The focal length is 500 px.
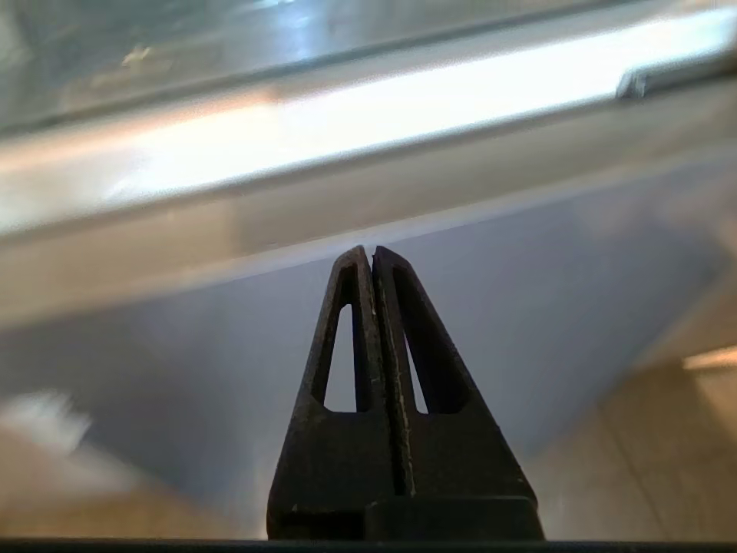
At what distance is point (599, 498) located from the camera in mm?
939

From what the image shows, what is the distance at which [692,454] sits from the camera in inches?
38.66

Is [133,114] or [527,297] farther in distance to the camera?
[527,297]

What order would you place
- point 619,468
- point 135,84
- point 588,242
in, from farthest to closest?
point 619,468 > point 588,242 > point 135,84

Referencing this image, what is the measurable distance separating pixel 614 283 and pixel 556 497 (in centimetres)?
67.3

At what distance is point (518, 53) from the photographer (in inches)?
12.05

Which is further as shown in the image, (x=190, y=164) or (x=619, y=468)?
(x=619, y=468)

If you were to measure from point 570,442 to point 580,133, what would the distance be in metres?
0.829

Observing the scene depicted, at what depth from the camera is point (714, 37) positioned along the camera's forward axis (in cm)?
33.1

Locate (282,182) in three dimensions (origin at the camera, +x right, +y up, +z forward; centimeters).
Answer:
(-5.5, 6.0, 31.1)

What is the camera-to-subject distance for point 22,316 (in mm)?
262

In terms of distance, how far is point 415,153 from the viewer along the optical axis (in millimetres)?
323

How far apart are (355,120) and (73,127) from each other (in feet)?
0.544

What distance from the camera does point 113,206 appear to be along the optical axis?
0.985 ft

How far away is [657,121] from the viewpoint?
1.093ft

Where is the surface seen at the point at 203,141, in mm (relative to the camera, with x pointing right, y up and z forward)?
(-100, 81, 290)

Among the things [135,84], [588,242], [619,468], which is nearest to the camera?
[135,84]

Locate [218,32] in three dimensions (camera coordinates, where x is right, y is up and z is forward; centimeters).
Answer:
(-8.0, 12.9, 25.6)

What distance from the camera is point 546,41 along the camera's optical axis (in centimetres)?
30.7

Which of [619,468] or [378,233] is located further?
[619,468]

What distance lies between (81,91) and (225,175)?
9.1 centimetres

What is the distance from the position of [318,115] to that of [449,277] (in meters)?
0.141

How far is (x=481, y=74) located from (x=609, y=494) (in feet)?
2.968
